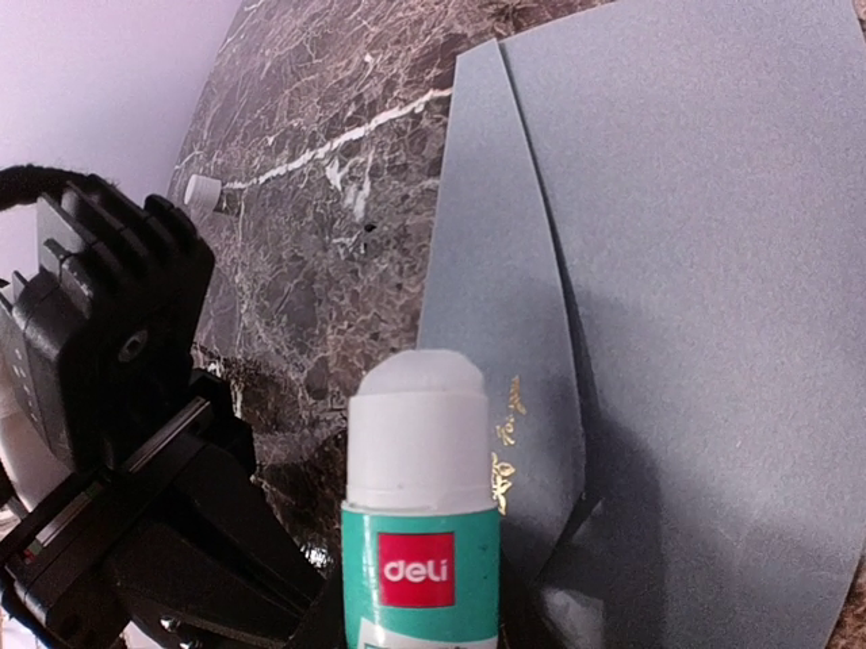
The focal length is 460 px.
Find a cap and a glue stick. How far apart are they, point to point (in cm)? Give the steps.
Cap: pixel (420, 440), depth ~ 5.7 cm
Glue stick: pixel (420, 507), depth ~ 5.5 cm
Gap in the image plane ~ 0.8 cm
Depth gap = 5.7 - 5.5 = 0.2 cm
Straight-line distance = sqrt(gap in the image plane**2 + depth gap**2) = sqrt(0.8**2 + 0.2**2) = 0.8 cm
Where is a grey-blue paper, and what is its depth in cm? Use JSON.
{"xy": [693, 127], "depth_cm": 7.6}
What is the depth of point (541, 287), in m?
0.098
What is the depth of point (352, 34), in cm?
19.5
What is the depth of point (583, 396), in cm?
8.7
